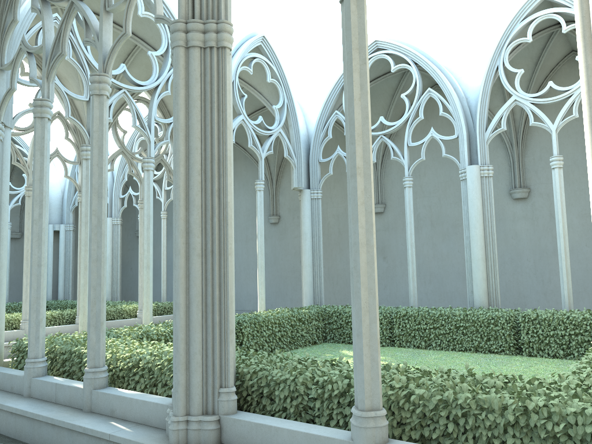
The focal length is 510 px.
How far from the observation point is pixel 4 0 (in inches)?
295

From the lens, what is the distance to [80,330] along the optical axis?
28.1 feet

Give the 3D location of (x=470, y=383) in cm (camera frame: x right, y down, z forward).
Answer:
(136, 125, 399)

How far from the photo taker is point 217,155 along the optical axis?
4573mm

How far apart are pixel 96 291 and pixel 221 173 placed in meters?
2.17

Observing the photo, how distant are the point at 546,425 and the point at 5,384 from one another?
6.29 metres

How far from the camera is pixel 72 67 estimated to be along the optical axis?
12.9 m

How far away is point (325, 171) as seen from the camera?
1913 cm

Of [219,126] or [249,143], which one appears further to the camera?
[249,143]

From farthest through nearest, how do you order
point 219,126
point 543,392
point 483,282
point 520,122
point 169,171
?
point 169,171, point 520,122, point 483,282, point 219,126, point 543,392

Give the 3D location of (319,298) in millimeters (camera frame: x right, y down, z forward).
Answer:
(651, 2077, 13901)

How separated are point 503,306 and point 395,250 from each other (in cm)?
382

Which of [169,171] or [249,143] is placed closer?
[249,143]

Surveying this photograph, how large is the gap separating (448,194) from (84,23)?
12604 mm

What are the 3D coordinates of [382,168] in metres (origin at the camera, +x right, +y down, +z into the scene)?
(2.98, -1.84, 17.69)

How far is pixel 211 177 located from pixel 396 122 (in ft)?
30.3

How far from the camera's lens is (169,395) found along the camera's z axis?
17.5ft

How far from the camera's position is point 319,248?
14.0 m

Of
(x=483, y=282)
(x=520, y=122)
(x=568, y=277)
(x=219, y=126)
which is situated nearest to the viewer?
(x=219, y=126)

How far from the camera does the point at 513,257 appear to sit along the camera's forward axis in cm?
1502

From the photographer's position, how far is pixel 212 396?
4.35m

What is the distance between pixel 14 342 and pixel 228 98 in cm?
993
